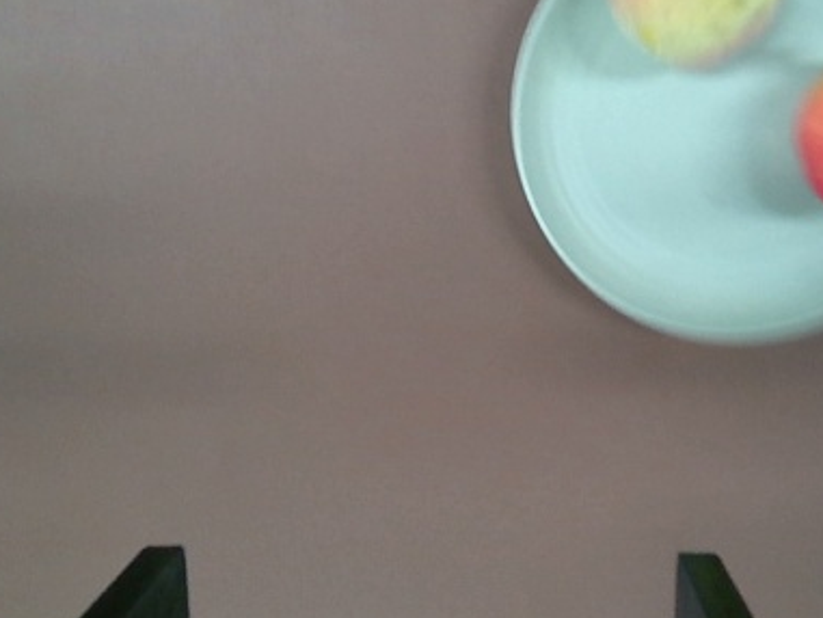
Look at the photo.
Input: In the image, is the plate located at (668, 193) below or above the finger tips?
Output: above
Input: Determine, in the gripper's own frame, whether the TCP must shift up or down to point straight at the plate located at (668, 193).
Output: up
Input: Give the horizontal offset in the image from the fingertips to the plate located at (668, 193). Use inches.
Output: right 4.0 in
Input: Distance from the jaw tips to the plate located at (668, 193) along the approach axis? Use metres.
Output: 0.272 m
